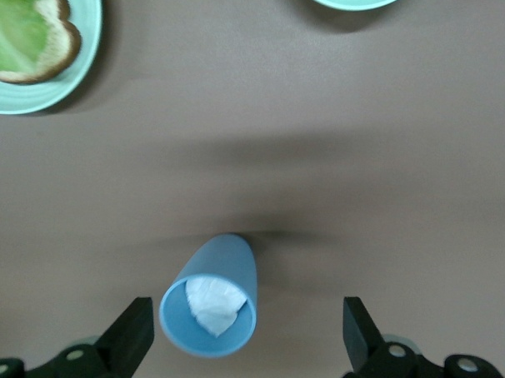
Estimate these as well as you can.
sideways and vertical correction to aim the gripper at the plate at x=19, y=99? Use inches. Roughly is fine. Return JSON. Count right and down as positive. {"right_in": -9, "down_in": -5}
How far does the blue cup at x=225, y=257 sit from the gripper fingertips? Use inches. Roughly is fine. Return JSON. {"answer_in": 5}
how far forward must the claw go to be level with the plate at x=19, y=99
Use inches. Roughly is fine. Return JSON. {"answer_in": 6}
